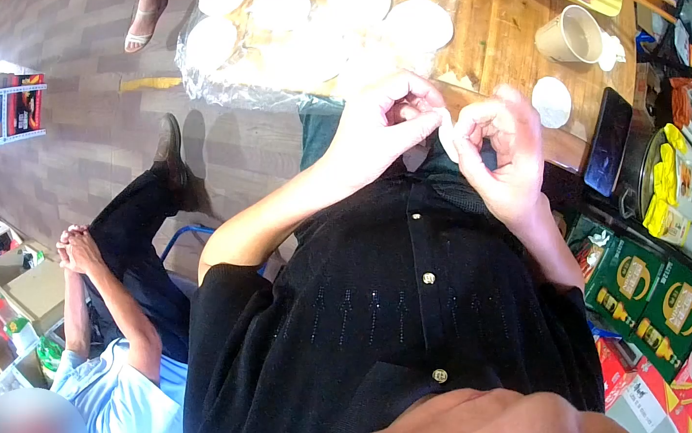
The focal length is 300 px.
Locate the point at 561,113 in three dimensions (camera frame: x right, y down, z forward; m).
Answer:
(0.307, -0.146, 0.325)

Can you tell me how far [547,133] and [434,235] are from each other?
24.3 centimetres

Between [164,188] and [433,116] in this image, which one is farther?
[164,188]

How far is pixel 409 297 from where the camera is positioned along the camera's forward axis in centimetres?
24.4

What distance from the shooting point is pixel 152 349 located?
506 mm

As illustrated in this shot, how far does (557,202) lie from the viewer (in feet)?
2.79

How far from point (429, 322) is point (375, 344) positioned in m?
0.05

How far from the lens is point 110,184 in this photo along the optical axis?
3.761 ft

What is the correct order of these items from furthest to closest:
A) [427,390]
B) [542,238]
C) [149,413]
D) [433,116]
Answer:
[149,413]
[542,238]
[433,116]
[427,390]

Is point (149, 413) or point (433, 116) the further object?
point (149, 413)

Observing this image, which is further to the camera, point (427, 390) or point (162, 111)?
point (162, 111)

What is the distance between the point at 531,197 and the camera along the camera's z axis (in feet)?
0.72

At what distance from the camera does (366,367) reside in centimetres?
19.5

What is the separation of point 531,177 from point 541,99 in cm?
21.6

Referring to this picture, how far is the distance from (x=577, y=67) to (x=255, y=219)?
1.642ft

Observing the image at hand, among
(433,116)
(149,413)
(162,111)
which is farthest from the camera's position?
(162,111)

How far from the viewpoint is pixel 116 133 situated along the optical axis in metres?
1.07

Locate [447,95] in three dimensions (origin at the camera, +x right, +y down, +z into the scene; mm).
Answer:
(131, -154, 346)

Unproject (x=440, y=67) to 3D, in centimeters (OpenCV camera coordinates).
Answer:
(12.4, -19.1, 33.7)

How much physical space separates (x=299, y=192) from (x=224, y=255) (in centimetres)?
13.2

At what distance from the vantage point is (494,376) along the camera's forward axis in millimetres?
182

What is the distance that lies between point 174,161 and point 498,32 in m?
1.00

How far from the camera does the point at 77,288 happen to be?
0.58 metres
